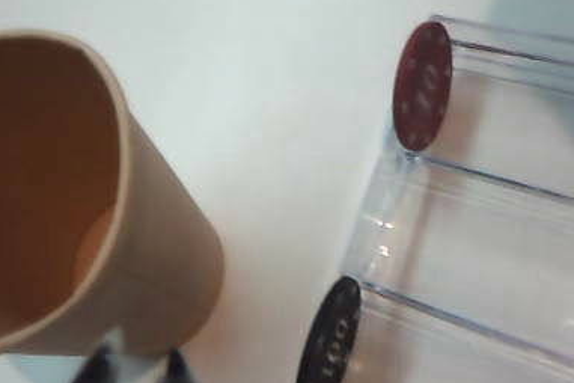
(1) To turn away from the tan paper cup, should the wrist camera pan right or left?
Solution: right
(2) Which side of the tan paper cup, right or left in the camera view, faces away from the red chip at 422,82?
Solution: left
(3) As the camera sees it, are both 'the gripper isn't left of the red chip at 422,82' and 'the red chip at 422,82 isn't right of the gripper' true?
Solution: no
